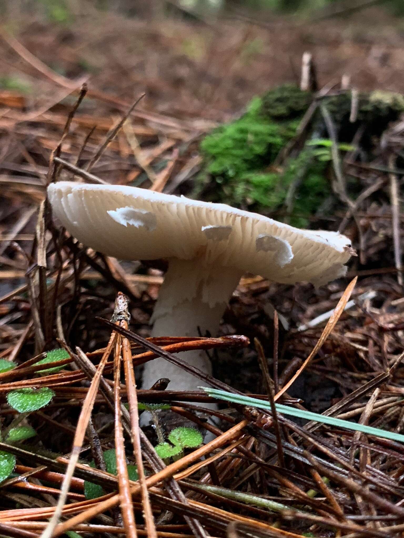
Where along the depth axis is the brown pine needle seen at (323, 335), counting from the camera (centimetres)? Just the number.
14.7
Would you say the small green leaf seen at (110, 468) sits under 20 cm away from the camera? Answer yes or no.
Yes.
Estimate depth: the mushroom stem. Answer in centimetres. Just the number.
17.1
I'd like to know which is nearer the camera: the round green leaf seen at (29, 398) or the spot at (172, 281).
round green leaf seen at (29, 398)
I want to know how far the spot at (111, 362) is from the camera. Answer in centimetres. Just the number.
13.5
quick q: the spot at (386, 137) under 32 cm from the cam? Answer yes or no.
Yes.
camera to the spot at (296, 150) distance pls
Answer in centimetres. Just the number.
24.6
